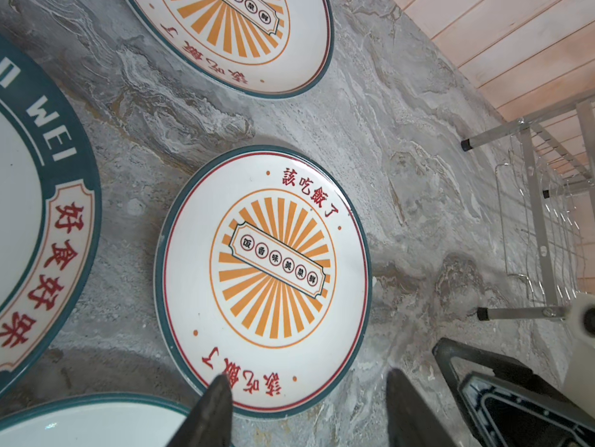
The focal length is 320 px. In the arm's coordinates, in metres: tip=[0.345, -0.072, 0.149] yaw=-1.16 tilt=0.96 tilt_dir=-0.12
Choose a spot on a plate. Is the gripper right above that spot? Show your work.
Plate: pixel (262, 258)
Where the gripper would land: (183, 357)
Offset right in the image ≈ 0.054 m
Offset up in the image ≈ 0.058 m
Image right, in the arm's axes = (cos(yaw), sin(yaw)) = (cos(-1.16), sin(-1.16)) = (0.399, -0.917)
Image up, in the arm's axes = (-sin(yaw), cos(yaw)) = (0.917, 0.399)
Move = offset right * image right + offset up * image up = 0.054 * (0.399, -0.917) + 0.058 * (0.917, 0.399) = (0.075, -0.026) m
Goal = tip + move = (0.345, -0.072) + (0.075, -0.026) = (0.420, -0.098) m
Length of the move = sqrt(0.075^2 + (-0.026)^2) = 0.079 m
Lined up (within 0.02 m)? 0.079 >= 0.02, so no
